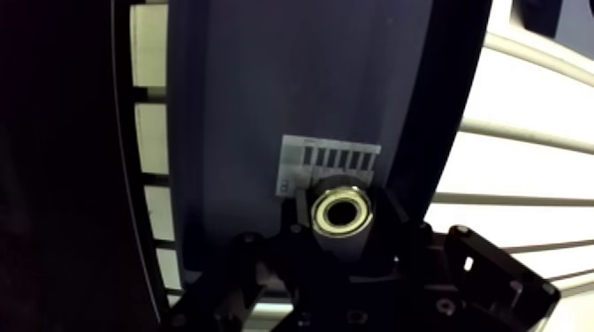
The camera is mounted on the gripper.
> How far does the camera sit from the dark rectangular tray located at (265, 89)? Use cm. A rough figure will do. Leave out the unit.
15
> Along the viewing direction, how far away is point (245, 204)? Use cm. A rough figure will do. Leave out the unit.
18
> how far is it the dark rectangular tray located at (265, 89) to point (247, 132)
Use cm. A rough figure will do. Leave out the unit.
2
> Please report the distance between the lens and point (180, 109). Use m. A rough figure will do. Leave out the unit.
0.15
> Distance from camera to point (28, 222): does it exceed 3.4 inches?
yes
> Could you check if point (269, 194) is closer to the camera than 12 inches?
yes
